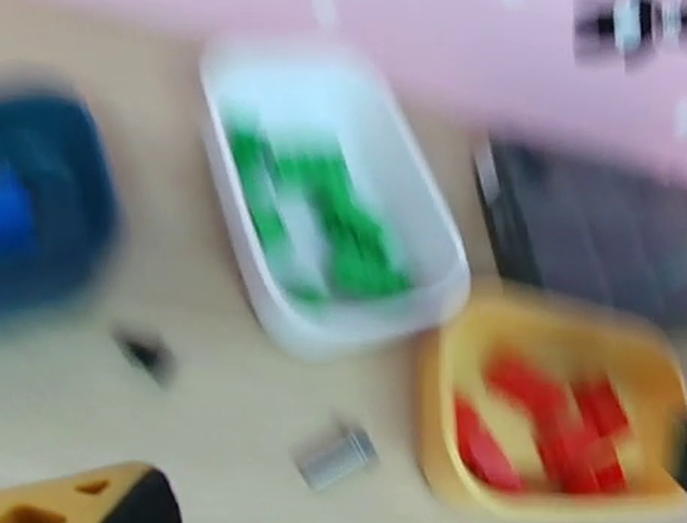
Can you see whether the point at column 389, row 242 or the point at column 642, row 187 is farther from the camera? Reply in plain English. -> Farther: the point at column 642, row 187
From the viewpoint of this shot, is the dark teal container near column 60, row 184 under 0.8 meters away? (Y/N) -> Y
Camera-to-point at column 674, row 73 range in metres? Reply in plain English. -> Approximately 0.604 meters.
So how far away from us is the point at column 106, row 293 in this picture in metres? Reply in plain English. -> Roughly 0.415 meters.
